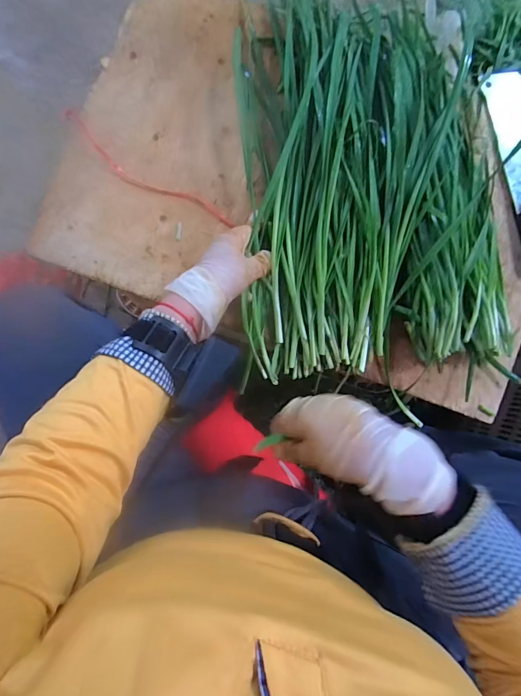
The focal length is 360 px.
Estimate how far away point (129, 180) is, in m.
0.432
